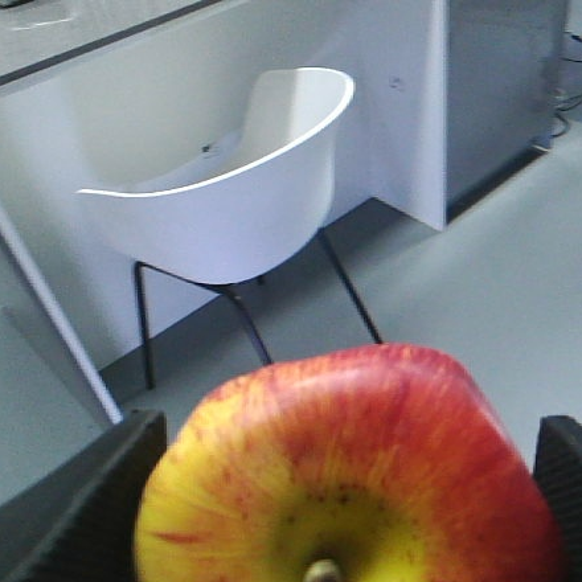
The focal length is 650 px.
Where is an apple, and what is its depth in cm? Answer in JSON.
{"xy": [344, 492], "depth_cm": 10.0}
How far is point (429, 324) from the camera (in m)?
1.84
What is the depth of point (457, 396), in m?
0.10
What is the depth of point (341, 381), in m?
0.10
